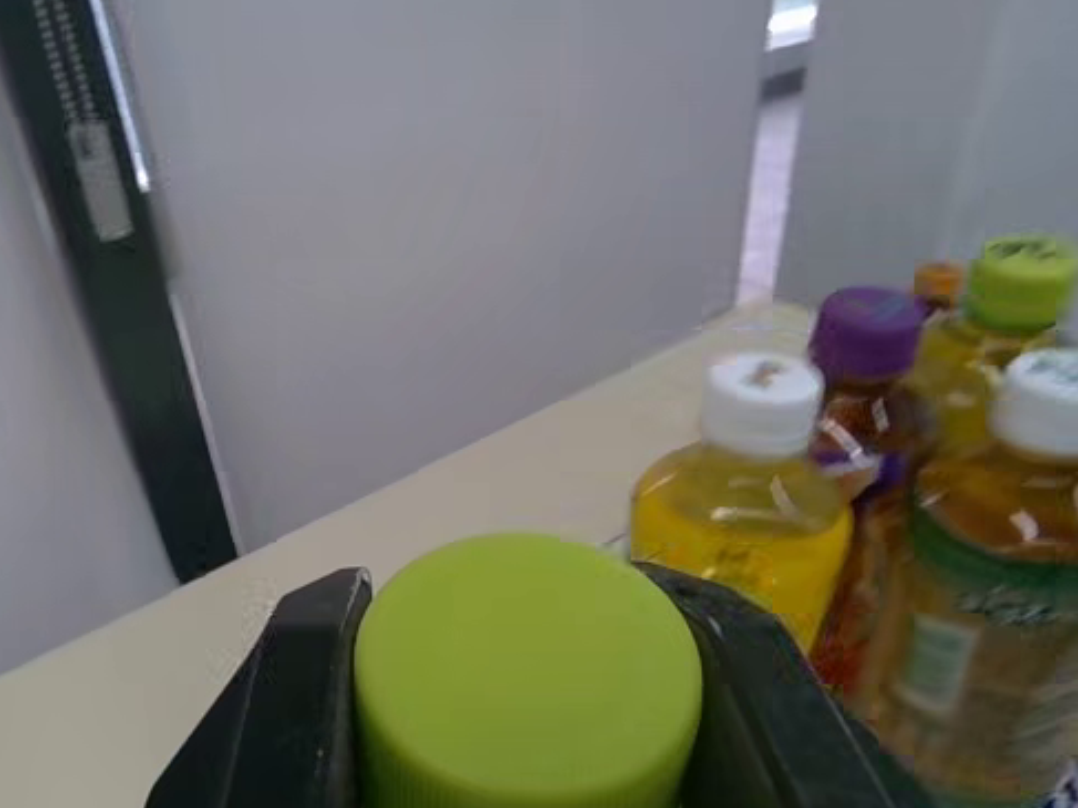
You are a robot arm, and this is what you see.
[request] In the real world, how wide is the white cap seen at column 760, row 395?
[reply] I'd say 1.2 inches.
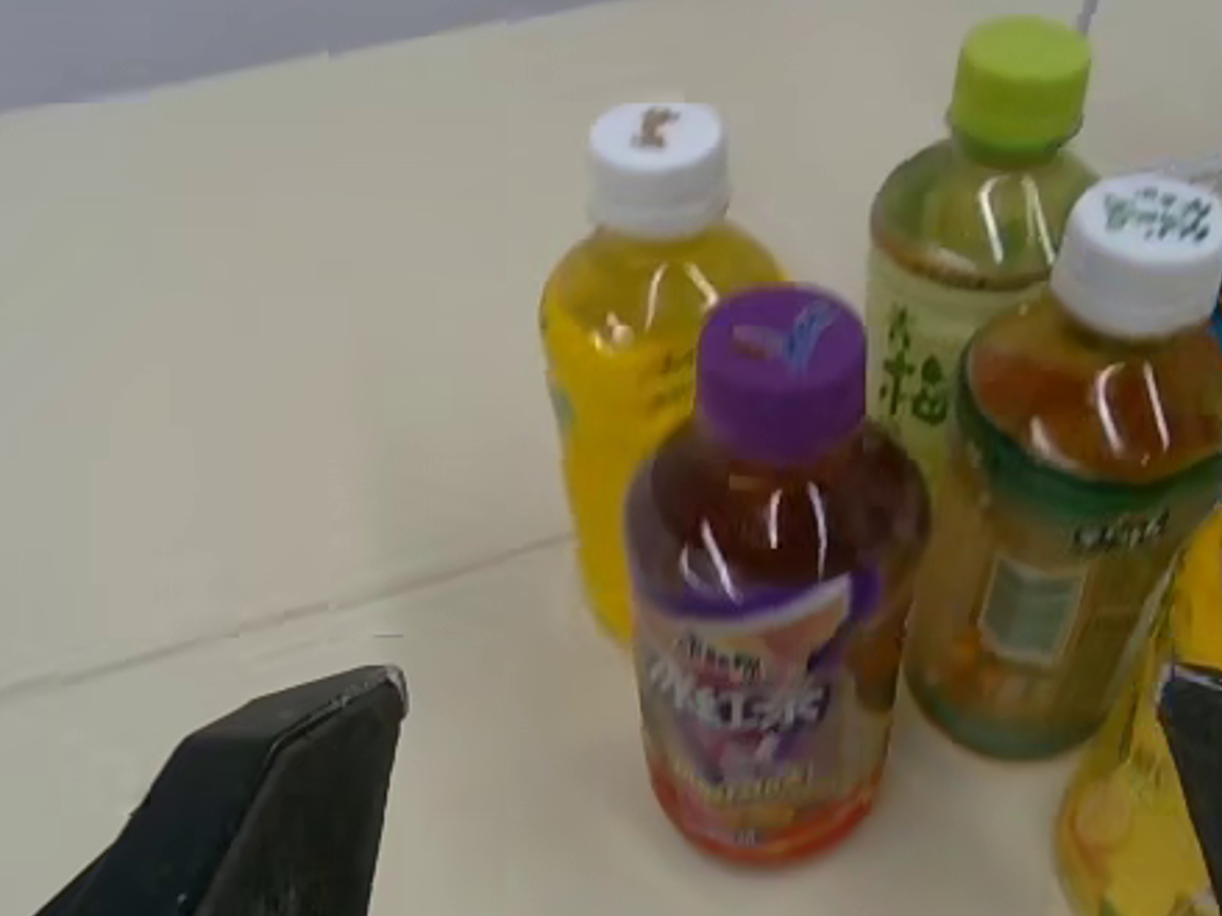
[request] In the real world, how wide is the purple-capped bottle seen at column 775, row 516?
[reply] I'd say 2.2 inches.
